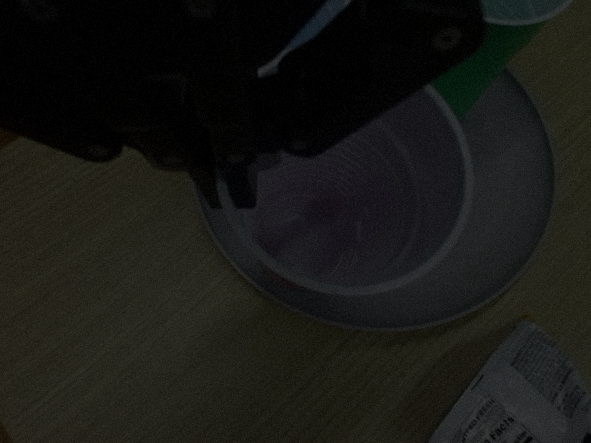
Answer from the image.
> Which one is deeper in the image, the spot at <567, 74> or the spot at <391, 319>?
In terms of distance to the camera, between the spot at <391, 319> and the spot at <567, 74> the larger belongs to the spot at <567, 74>.
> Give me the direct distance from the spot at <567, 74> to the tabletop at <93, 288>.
The straight-line distance between the spot at <567, 74> and the tabletop at <93, 288> is 39.9 cm.
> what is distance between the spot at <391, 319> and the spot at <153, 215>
The direct distance between the spot at <391, 319> and the spot at <153, 215> works out to 17.5 cm.
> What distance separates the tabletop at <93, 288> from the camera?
The camera is separated from the tabletop at <93, 288> by 29.8 cm.
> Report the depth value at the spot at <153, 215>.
The spot at <153, 215> sits 31.5 cm from the camera.
